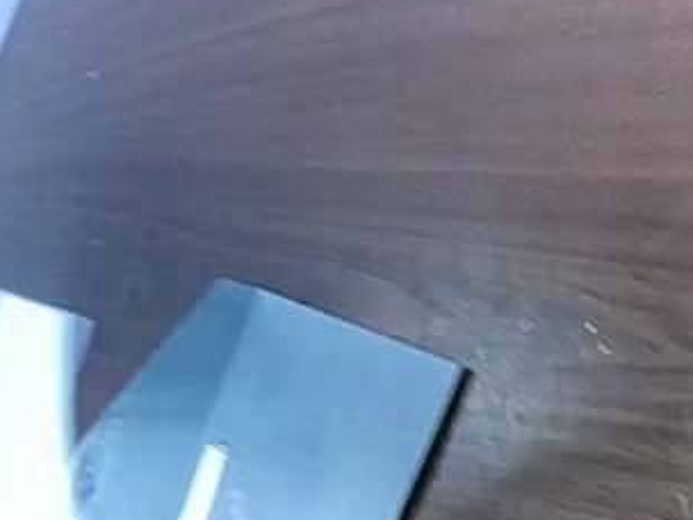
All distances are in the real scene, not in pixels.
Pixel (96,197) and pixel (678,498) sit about 371 mm from each other.
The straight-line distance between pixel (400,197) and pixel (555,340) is 87 mm.
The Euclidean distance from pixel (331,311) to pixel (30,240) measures 300 mm.
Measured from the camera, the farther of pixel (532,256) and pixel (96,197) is pixel (96,197).
